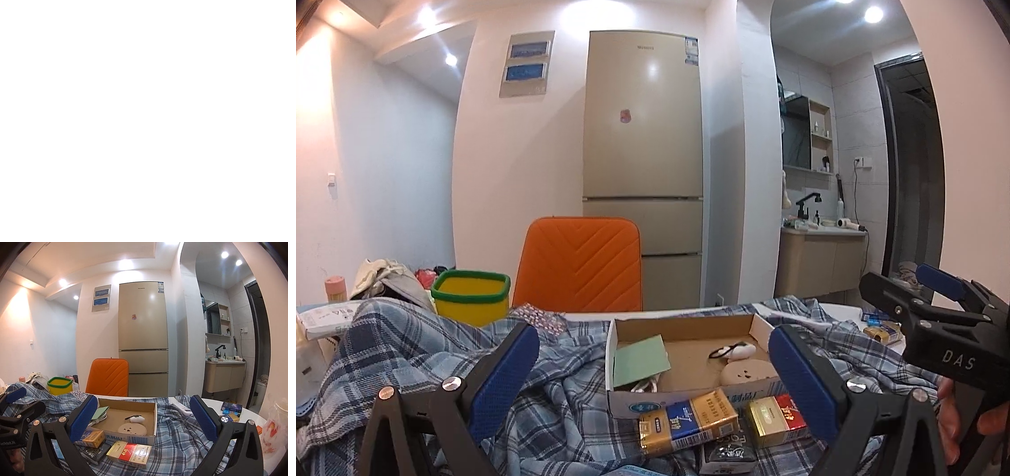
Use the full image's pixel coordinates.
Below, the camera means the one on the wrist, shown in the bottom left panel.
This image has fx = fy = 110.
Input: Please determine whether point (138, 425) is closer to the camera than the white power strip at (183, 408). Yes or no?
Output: yes
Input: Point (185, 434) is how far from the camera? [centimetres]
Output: approx. 24.0 centimetres
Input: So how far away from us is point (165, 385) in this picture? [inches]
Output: approx. 46.5 inches
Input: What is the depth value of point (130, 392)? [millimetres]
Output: approx. 1199 millimetres
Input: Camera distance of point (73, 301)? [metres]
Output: approx. 2.248 metres
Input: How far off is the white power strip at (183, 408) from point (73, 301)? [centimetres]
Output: approx. 341.0 centimetres
